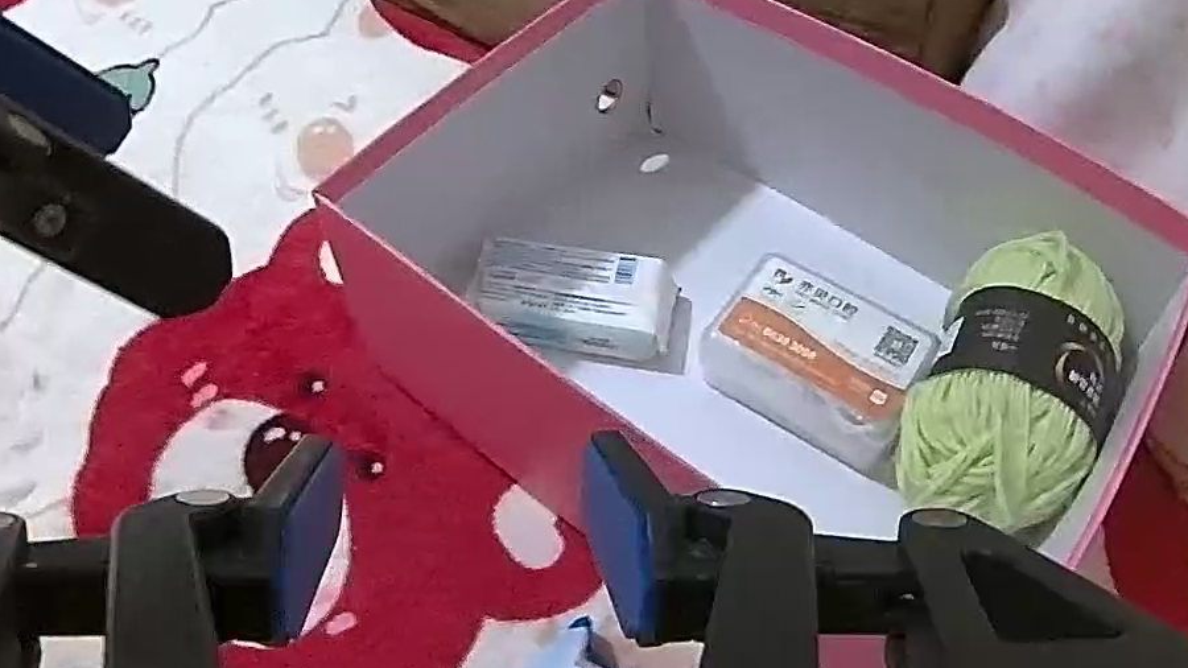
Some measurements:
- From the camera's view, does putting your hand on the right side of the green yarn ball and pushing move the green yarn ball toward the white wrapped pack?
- Yes
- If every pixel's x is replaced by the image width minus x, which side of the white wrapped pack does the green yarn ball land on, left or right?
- Left
